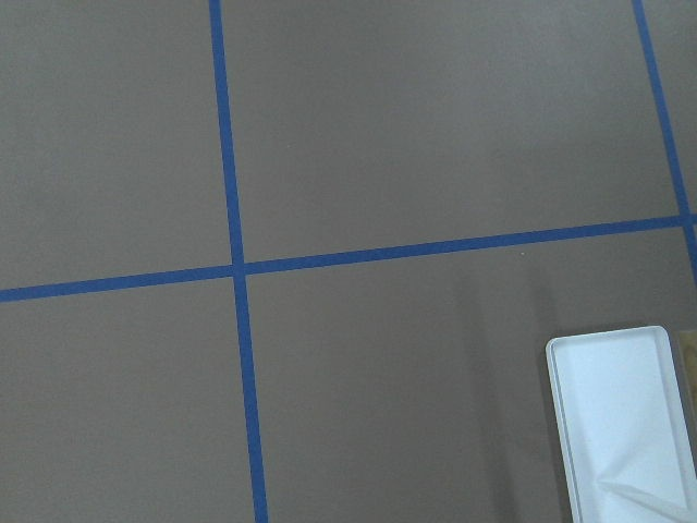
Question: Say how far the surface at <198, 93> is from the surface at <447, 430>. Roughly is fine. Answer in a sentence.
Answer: From the surface at <198, 93> to the surface at <447, 430> it is 36 cm.

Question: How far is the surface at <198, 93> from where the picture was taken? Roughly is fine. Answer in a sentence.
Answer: Looking through the camera, the surface at <198, 93> is about 44 cm away.

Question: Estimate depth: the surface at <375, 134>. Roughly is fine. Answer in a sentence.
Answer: The camera's distance to the surface at <375, 134> comes out to 45 cm.

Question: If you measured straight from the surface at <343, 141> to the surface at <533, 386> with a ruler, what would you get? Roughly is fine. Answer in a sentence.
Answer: Taking depth into account, the surface at <343, 141> and the surface at <533, 386> are 26 cm apart.

